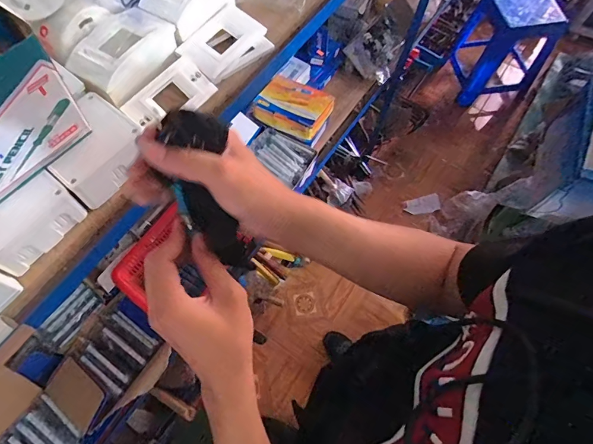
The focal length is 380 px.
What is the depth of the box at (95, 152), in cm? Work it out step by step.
Endpoints: (120, 111), (80, 202)
True size ≈ 11.7 cm
Size in the image = sqrt((120 - 80)^2 + (202 - 111)^2) = 99 px
Distance from the camera = focal length * true size / size in the image = 380 * 11.7 / 99 = 44.9 cm
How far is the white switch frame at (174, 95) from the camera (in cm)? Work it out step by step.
Endpoints: (138, 125), (201, 71)
True size ≈ 10.7 cm
Size in the image = sqrt((201 - 138)^2 + (125 - 71)^2) = 83 px
Distance from the camera = focal length * true size / size in the image = 380 * 10.7 / 83 = 49.0 cm
